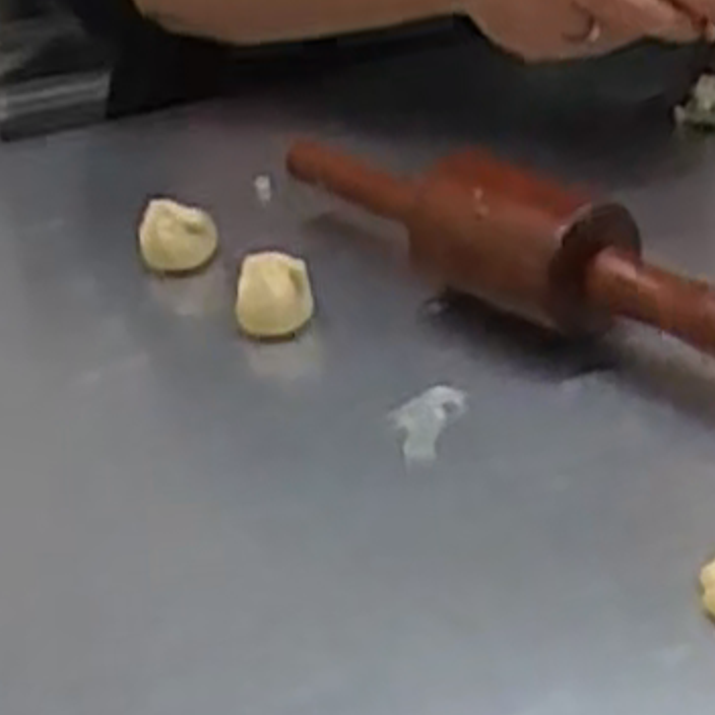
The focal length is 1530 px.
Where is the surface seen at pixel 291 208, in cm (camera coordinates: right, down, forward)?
(-3.2, -7.4, 78.5)

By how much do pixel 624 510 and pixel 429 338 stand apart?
0.529 feet

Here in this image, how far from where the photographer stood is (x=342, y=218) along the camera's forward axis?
30.19 inches

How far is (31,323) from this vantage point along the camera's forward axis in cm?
78.7

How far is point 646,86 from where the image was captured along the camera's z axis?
85.4 cm

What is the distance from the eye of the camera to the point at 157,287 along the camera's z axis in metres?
0.76

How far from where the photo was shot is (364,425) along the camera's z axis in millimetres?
634

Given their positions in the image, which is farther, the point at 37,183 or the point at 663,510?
the point at 37,183

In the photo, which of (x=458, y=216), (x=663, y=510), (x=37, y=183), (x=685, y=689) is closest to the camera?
(x=685, y=689)

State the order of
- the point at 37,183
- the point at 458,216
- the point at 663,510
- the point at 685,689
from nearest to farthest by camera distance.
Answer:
the point at 685,689, the point at 663,510, the point at 458,216, the point at 37,183

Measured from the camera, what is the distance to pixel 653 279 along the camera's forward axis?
626mm

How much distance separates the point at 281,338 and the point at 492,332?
104mm

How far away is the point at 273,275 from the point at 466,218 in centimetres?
8.9

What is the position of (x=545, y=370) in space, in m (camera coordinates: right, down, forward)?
(0.080, 0.005, 0.647)

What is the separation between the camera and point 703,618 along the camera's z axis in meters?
0.50

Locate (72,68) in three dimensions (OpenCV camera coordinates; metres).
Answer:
(-0.364, -0.372, 2.079)

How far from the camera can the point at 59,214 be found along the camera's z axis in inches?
30.61

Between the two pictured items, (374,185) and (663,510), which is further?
(374,185)

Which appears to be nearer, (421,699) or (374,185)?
(421,699)

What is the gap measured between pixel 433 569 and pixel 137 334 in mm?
260

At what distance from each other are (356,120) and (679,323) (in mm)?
373

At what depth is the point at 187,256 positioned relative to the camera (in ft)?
2.47

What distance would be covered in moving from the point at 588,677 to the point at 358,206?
1.083 feet
